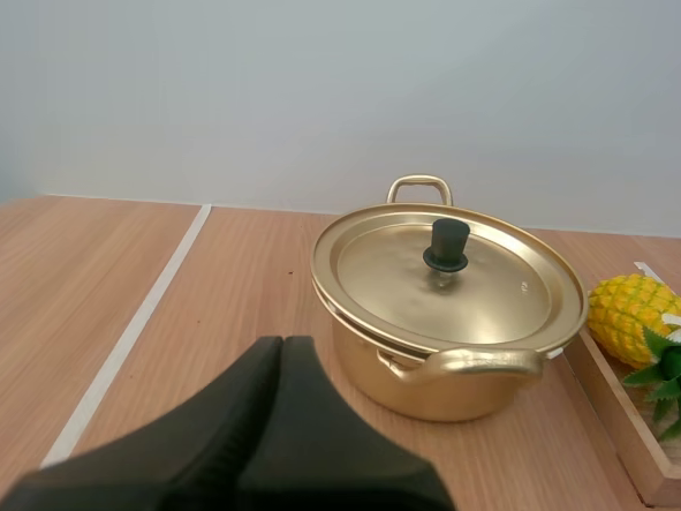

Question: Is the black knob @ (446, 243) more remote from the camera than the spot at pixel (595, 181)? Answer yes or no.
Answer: No.

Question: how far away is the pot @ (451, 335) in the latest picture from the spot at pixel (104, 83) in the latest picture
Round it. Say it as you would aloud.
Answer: Forty-one centimetres.

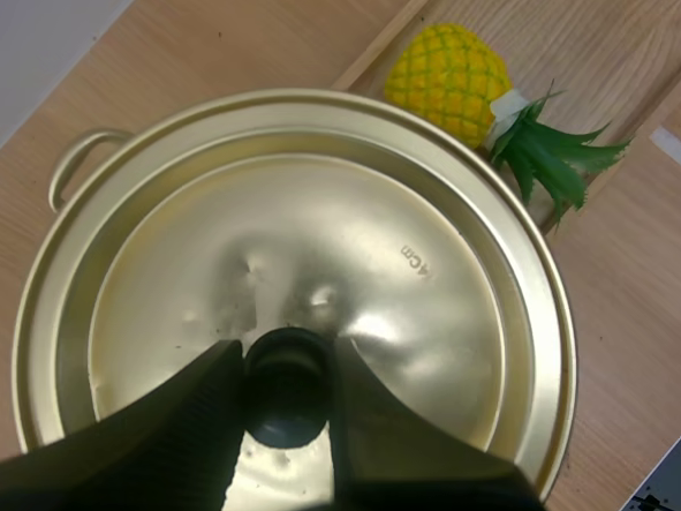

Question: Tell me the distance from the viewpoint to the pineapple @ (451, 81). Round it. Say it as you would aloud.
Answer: Twenty-two centimetres.

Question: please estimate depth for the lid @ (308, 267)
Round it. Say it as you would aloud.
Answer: Fourteen centimetres.

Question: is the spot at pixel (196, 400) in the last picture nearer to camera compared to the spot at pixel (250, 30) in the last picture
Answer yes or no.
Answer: Yes.

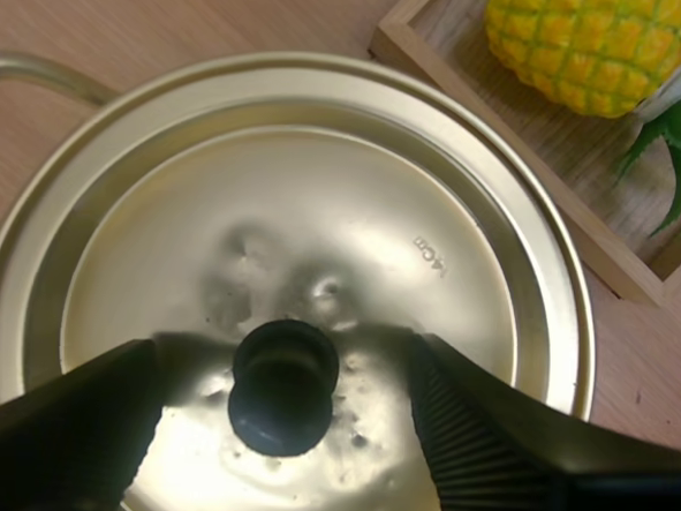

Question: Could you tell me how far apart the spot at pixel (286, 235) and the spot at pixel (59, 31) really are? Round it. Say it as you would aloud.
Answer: Fourteen centimetres.

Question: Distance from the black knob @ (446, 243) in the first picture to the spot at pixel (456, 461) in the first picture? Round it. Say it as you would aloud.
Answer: Thirteen centimetres.

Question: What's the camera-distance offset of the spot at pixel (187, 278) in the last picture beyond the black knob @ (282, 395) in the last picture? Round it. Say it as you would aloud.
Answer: Three centimetres.

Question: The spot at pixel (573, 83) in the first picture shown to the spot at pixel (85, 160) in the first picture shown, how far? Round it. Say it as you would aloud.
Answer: Fifty centimetres.

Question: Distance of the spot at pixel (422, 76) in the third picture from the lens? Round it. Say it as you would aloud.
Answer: Eighteen centimetres.

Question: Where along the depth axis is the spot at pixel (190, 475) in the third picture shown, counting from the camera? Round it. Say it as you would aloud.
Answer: Fourteen centimetres.

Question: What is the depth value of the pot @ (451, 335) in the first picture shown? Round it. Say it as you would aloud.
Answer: Twenty-four centimetres.

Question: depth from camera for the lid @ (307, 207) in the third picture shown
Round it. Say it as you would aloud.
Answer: Thirteen centimetres.

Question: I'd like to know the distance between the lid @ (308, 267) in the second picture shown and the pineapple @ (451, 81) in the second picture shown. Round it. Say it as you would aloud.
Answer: Fourteen centimetres.

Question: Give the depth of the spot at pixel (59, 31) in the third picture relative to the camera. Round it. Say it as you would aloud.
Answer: Eighteen centimetres.

